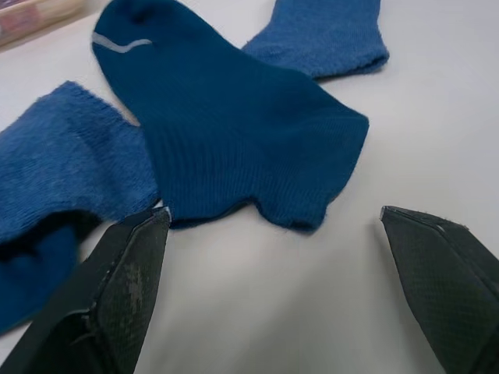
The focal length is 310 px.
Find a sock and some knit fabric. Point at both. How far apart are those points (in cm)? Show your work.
Sock: at (320, 38), depth ≈ 18.0 cm
Knit fabric: at (73, 159), depth ≈ 11.0 cm
Gap across the image ≈ 13.1 cm
Depth gap = 18.0 − 11.0 = 7.0 cm
Straight-line distance = √(gap across the image² + depth gap²) = √(13.1² + 7.0²) = 14.9 cm
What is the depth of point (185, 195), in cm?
11.5
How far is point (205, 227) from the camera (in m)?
0.11
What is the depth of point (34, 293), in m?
0.10
